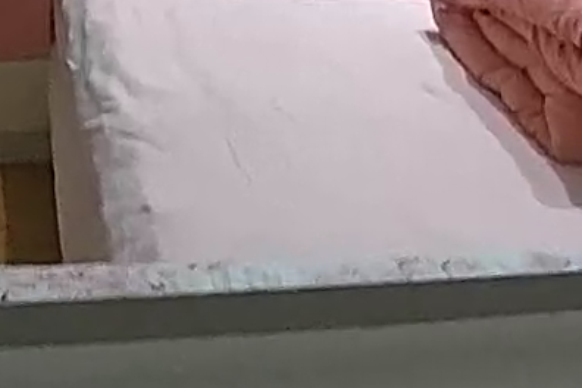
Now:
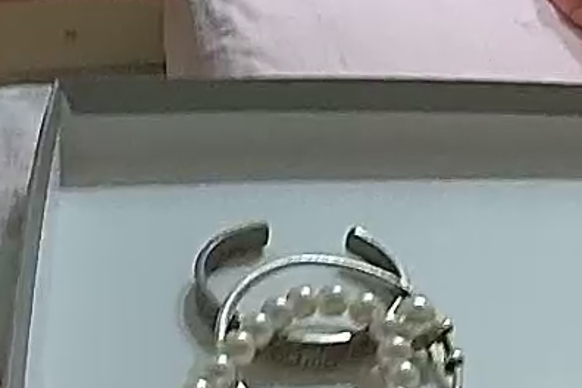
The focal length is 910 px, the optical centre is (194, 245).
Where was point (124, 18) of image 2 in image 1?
[8, 83]
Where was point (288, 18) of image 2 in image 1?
[173, 92]
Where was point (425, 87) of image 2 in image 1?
[284, 298]
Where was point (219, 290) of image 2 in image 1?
out of view
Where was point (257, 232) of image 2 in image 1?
out of view
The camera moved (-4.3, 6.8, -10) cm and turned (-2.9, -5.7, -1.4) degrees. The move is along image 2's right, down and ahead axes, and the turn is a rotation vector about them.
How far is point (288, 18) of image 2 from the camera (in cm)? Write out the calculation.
In image 1: (173, 92)
Lens distortion: too large to triangulate
Depth ≈ 135.1 cm
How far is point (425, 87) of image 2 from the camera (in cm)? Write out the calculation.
In image 1: (284, 298)
Lens distortion: too large to triangulate
Depth ≈ 35.9 cm
